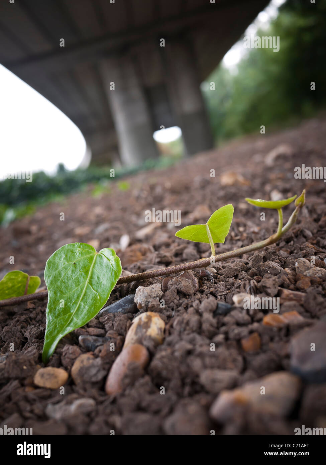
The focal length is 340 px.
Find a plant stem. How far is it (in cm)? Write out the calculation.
Pixel: (210, 240)
Opposite edges: (206, 222), (214, 256)
Apparent span = √((214 - 206)² + (256 - 222)²) = 35 px
Real span ≈ 1.7 cm
Distance from the camera = focal length × real span / apparent span = 340 × 1.7 / 35 = 16.5 cm
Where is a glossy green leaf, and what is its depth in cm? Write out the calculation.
Pixel: (76, 288)
Opposite edges: (42, 360), (96, 250)
Apparent span = √((96 - 42)² + (360 - 250)²) = 123 px
Real span ≈ 5.7 cm
Distance from the camera = focal length × real span / apparent span = 340 × 5.7 / 123 = 15.8 cm
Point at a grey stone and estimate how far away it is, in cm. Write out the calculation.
Pixel: (121, 306)
Opposite edges: (98, 313), (134, 302)
Apparent span = √((134 - 98)² + (313 - 302)²) = 38 px
Real span ≈ 1.9 cm
Distance from the camera = focal length × real span / apparent span = 340 × 1.9 / 38 = 17.0 cm
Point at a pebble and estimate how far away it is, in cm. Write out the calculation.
Pixel: (258, 401)
Opposite edges: (209, 410), (301, 386)
Apparent span = √((301 - 209)² + (410 - 386)²) = 95 px
Real span ≈ 3.1 cm
Distance from the camera = focal length × real span / apparent span = 340 × 3.1 / 95 = 11.1 cm
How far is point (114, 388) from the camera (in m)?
0.14
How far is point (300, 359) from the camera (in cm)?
11.5
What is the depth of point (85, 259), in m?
0.17
